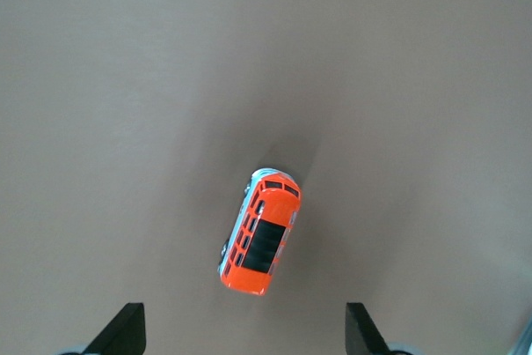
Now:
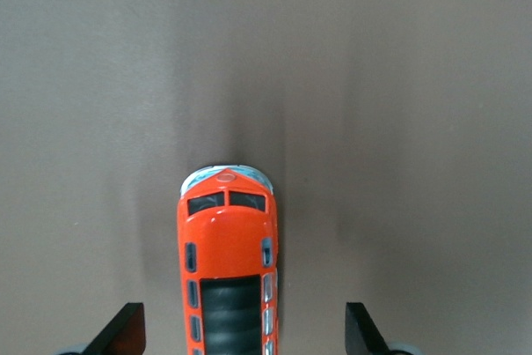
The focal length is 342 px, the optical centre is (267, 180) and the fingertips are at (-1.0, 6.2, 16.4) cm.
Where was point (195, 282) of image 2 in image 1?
[256, 219]
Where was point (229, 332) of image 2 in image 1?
[260, 249]
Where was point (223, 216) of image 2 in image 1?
[281, 194]
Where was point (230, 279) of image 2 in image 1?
[272, 223]
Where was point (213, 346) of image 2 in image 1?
[249, 254]
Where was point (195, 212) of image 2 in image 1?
[268, 188]
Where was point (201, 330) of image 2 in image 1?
[248, 244]
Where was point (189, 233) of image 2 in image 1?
[263, 196]
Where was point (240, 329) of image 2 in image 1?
[266, 249]
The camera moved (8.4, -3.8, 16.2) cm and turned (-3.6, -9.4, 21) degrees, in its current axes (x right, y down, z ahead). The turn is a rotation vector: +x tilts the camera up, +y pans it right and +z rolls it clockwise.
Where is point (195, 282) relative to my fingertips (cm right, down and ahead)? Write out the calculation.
Same point in image 1: (256, 219)
Lens distortion: small
With the camera's turn undone = (256, 219) rotated by (3.6, 9.4, -21) degrees = (322, 189)
Shift in x = 322 - 195 = 127 px
Pixels from centre = 322 - 267 = 55 px
Depth = (focal length × move right - pixels from centre × move ahead) / shift = (342 × 8.4 - 55 × 16.2) / 127 = (2872.8 - 891) / 127 = 1981.8 / 127 = 15.6 cm
Right of the camera = (x - centre x) × depth / focal length = (195 - 267) × 15.6 / 342 = -3.3 cm
Down from the camera = (y - centre y) × depth / focal length = (282 - 180) × 15.6 / 342 = 4.7 cm
Offset = (right, down, depth) - fingertips = (-3.3, 4.7, 15.6) - (-1.0, 6.2, 16.4) = (-2.3, -1.5, -0.8) cm
Between the fingers? maybe
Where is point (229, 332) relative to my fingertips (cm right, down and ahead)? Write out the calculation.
Same point in image 1: (260, 249)
Lens distortion: small
With the camera's turn undone = (260, 249) rotated by (3.6, 9.4, -21) degrees = (337, 216)
Shift in y = 216 - 332 = -116 px
Pixels from centre = 216 - 180 = 36 px
Depth = (focal length × move down - pixels from centre × move ahead) / shift = (342 × (-3.8) - 36 × 16.2) / (-116) = (-1299.6 - 583.2) / (-116) = -1882.8 / (-116) = 16.2 cm
Right of the camera = (x - centre x) × depth / focal length = (229 - 267) × 16.2 / 342 = -1.8 cm
Down from the camera = (y - centre y) × depth / focal length = (332 - 180) × 16.2 / 342 = 7.2 cm
Offset = (right, down, depth) - fingertips = (-1.8, 7.2, 16.2) - (-1.0, 6.2, 16.4) = (-0.8, 1.0, -0.2) cm
Between the fingers? maybe
